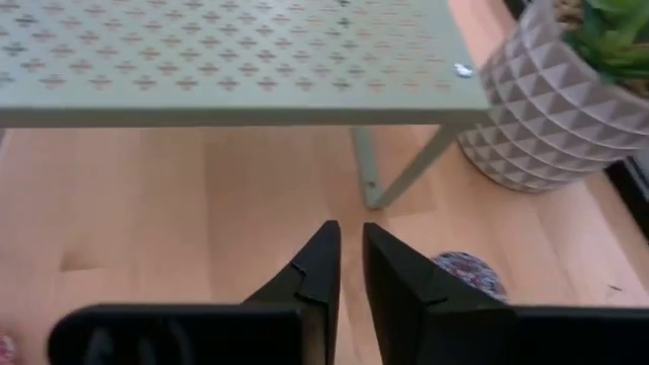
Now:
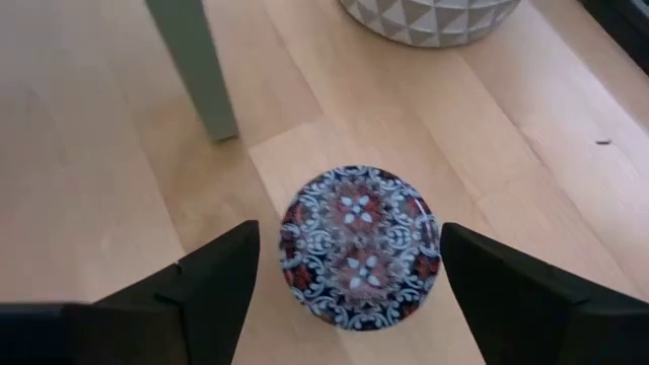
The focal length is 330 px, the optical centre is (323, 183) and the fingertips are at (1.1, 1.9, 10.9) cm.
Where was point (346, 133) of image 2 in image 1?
[448, 226]
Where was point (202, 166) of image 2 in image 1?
[358, 221]
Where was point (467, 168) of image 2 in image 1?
[521, 276]
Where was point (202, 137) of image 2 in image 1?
[360, 203]
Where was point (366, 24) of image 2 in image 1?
[474, 162]
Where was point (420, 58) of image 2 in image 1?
[504, 194]
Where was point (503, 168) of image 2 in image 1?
[545, 285]
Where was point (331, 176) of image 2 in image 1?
[454, 256]
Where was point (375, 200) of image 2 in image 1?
[476, 277]
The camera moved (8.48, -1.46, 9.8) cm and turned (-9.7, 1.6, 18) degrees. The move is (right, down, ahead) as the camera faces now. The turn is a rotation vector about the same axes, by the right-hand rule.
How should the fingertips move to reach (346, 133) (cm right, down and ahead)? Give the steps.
In image 1: (448, 226)
Lens distortion: small
Without the rotation = (448, 226) rotated by (9.7, -1.6, -18) degrees = (436, 132)
Parallax in x = 436 − 346 = 90 px
Pixels from centre = 436 − 323 = 113 px
Depth = (focal length × move right − pixels from centre × move ahead) ÷ parallax = (330 × 8.48 − 113 × 9.8) ÷ 90 = (2798.4 − 1107.4) ÷ 90 = 1691 ÷ 90 = 18.8 cm
Right of the camera = (x − centre x) × depth ÷ focal length = (346 − 323) × 18.8 ÷ 330 = 1.3 cm
Down from the camera = (y − centre y) × depth ÷ focal length = (133 − 183) × 18.8 ÷ 330 = -2.8 cm
Offset = (right, down, depth) − fingertips = (1.3, -2.8, 18.8) − (1.1, 1.9, 10.9) = (0.2, -4.7, 7.9) cm
Is that point where the fingertips would close? no
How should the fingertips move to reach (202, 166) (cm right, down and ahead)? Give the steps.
In image 1: (358, 221)
Lens distortion: small
Without the rotation = (358, 221) rotated by (9.7, -1.6, -18) degrees = (350, 155)
Parallax in x = 350 − 202 = 148 px
Pixels from centre = 350 − 323 = 27 px
Depth = (focal length × move right − pixels from centre × move ahead) ÷ parallax = (330 × 8.48 − 27 × 9.8) ÷ 148 = (2798.4 − 264.6) ÷ 148 = 2533.8 ÷ 148 = 17.1 cm
Right of the camera = (x − centre x) × depth ÷ focal length = (202 − 323) × 17.1 ÷ 330 = -6.3 cm
Down from the camera = (y − centre y) × depth ÷ focal length = (166 − 183) × 17.1 ÷ 330 = -0.9 cm
Offset = (right, down, depth) − fingertips = (-6.3, -0.9, 17.1) − (1.1, 1.9, 10.9) = (-7.4, -2.8, 6.2) cm
Is that point where the fingertips would close? no
